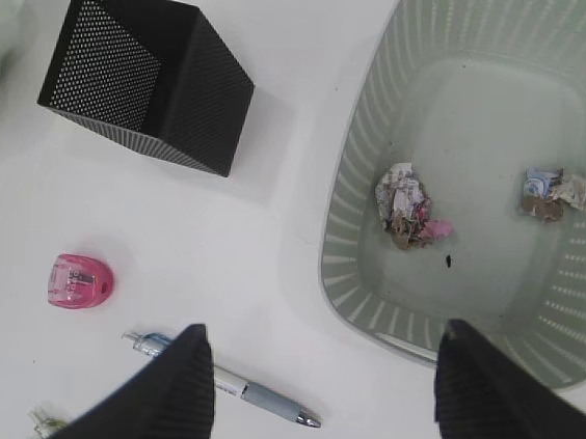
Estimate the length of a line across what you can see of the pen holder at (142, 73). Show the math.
Real size ≈ 12.6 cm
Edge pixels: (56, 47), (248, 104)
Size in the image = √((248 - 56)² + (104 - 47)²) = 200 px
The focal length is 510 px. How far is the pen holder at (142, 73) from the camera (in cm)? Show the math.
Depth = focal length · real size / size in the image = 510 · 12.6 / 200 = 32.1 cm
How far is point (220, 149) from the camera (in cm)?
34.4
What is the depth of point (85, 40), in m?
0.28
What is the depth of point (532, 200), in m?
0.32
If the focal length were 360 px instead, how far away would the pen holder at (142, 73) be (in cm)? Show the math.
Depth = focal length · real size / size in the image = 360 · 12.6 / 200 = 22.7 cm
